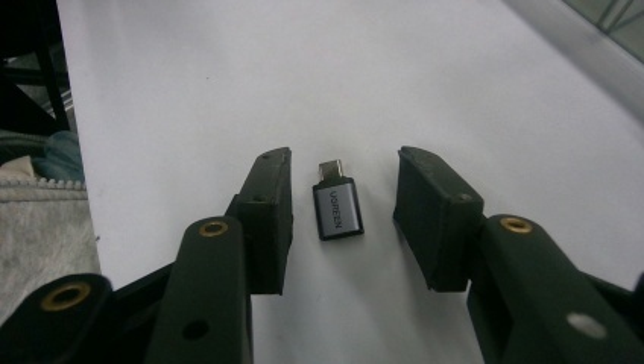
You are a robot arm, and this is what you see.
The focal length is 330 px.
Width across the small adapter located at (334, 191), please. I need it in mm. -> 13 millimeters
